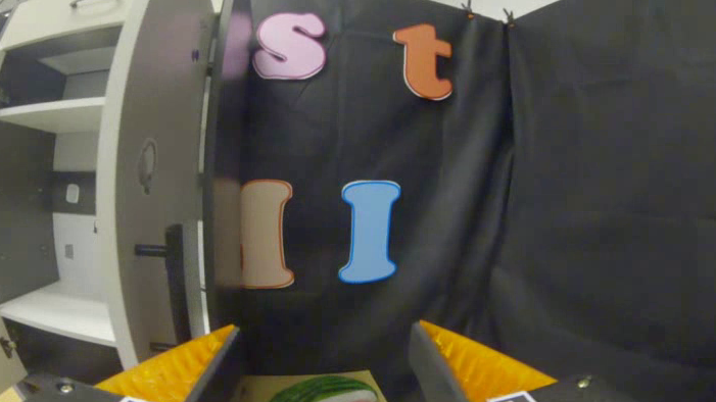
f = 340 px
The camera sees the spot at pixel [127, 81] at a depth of 17 cm.
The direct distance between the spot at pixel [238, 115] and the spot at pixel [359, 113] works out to 32 cm.
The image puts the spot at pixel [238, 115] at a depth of 62 cm.
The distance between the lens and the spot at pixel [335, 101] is 80 cm.
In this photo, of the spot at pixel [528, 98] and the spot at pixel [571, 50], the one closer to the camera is the spot at pixel [571, 50].
